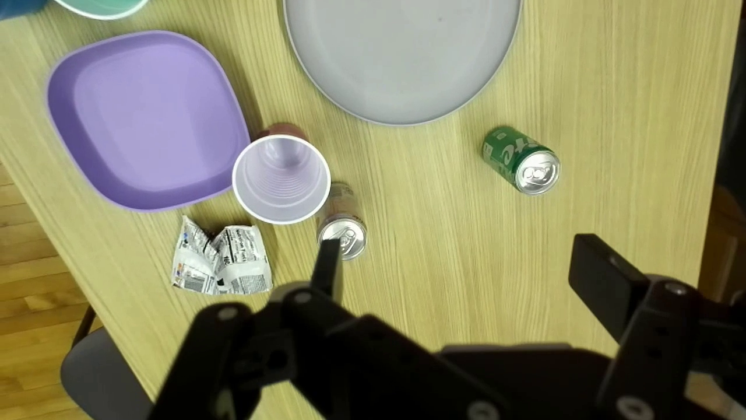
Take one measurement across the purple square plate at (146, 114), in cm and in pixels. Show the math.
Real size ~ 18.5 cm
Edge pixels: (118, 37), (178, 206)
Size in pixels = sqrt((178 - 118)**2 + (206 - 37)**2) = 179 px
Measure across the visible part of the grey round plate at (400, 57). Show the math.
Real size ~ 23.7 cm
Edge pixels: (300, 62), (500, 62)
Size in pixels = 500 - 300 = 200 px
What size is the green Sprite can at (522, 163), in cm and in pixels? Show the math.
Real size ~ 10.5 cm
Edge pixels: (483, 140), (555, 182)
Size in pixels = sqrt((555 - 483)**2 + (182 - 140)**2) = 83 px
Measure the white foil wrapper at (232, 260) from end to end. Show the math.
Real size ~ 11.8 cm
Edge pixels: (175, 251), (269, 266)
Size in pixels = sqrt((269 - 175)**2 + (266 - 251)**2) = 95 px
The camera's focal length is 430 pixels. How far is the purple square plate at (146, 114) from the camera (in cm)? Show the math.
Distance from the camera = focal length * real size / size in pixels = 430 * 18.5 / 179 = 44.4 cm
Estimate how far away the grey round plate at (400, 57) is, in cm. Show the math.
Distance from the camera = focal length * real size / size in pixels = 430 * 23.7 / 200 = 51.0 cm
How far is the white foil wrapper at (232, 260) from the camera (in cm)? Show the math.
Distance from the camera = focal length * real size / size in pixels = 430 * 11.8 / 95 = 53.4 cm
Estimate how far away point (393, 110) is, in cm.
51.6
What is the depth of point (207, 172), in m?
0.510
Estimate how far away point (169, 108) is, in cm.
47.3
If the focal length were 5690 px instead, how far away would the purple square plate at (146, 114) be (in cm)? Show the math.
Distance from the camera = focal length * real size / size in pixels = 5690 * 18.5 / 179 = 588.1 cm
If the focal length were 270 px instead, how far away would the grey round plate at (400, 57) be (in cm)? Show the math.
Distance from the camera = focal length * real size / size in pixels = 270 * 23.7 / 200 = 32.0 cm
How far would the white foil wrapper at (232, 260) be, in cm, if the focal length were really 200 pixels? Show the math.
Distance from the camera = focal length * real size / size in pixels = 200 * 11.8 / 95 = 24.8 cm
